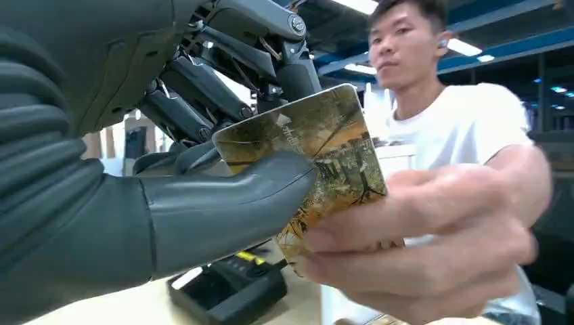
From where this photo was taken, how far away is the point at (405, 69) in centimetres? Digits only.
62.5
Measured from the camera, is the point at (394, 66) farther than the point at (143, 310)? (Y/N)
Y
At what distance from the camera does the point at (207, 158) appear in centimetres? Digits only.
16.0
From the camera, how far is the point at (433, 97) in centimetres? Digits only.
64.4
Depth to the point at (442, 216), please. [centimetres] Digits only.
11.8
